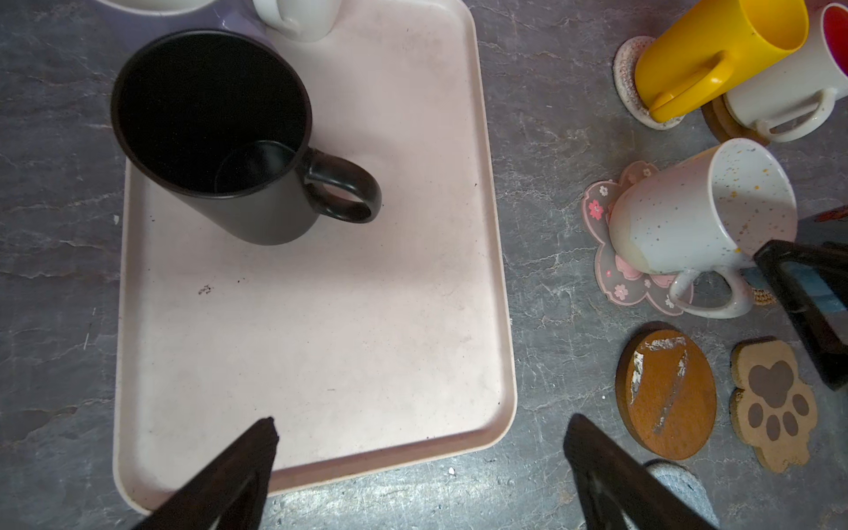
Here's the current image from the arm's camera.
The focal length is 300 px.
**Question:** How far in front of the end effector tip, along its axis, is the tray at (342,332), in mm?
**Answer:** 121 millimetres.

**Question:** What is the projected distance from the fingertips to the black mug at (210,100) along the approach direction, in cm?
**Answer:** 13.7 centimetres or so.

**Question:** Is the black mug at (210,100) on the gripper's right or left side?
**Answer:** The black mug at (210,100)? left.

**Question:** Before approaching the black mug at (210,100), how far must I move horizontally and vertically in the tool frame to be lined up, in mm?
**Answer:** Shift 122 millimetres to the left and 89 millimetres up.

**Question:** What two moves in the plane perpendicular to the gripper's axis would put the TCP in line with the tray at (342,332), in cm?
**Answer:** The in-plane displacement from the gripper axis to the tray at (342,332) amounts to 5.7 centimetres to the left and 5.9 centimetres down.

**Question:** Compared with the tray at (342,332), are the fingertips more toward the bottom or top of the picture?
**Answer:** The fingertips are closer to the bottom edge than the tray at (342,332).

